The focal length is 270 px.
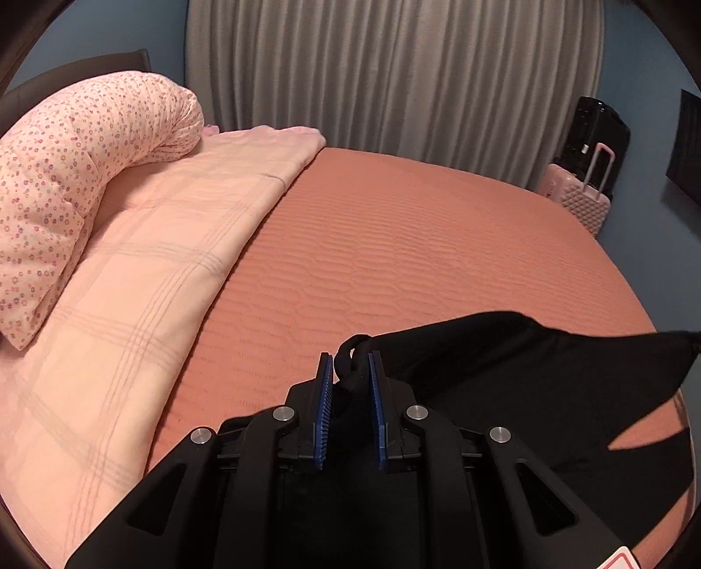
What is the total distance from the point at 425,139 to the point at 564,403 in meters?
1.434

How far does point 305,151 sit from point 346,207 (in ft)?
1.078

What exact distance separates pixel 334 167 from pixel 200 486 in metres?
0.786

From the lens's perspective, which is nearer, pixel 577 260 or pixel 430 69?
pixel 577 260

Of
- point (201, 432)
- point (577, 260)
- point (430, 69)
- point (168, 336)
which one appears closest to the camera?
point (201, 432)

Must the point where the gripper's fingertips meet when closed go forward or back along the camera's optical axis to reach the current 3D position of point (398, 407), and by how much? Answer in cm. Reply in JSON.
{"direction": "back", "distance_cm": 5.1}

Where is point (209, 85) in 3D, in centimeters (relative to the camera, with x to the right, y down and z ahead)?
(-84.7, -124.6, 107.9)

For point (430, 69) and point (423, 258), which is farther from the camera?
point (430, 69)

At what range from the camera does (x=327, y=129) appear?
1364 millimetres

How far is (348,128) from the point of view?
4.400ft

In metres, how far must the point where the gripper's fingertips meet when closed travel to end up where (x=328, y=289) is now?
0.228

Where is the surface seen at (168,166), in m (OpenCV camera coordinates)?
(-0.463, -0.320, 0.512)

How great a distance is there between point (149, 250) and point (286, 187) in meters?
0.337

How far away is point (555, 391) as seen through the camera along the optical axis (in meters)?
0.249

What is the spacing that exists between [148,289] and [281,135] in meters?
0.779

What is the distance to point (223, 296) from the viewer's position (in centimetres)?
32.4

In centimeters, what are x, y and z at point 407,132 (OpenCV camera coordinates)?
(32.1, -87.6, 126.7)

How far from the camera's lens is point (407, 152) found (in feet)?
4.376

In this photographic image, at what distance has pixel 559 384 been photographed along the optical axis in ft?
0.839

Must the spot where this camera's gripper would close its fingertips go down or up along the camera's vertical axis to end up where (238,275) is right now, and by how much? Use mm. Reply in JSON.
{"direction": "up", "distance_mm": 57}

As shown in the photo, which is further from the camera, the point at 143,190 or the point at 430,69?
the point at 430,69

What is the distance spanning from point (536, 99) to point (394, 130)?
90.1 cm

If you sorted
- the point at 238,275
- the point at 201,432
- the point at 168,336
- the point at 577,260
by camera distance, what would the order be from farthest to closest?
1. the point at 577,260
2. the point at 238,275
3. the point at 168,336
4. the point at 201,432

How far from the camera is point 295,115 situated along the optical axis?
4.350 ft

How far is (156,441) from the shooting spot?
0.559 ft

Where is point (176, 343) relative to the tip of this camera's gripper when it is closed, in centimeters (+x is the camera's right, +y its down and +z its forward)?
(-18.7, 2.2, 11.1)

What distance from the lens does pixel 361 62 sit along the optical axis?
41.56 inches
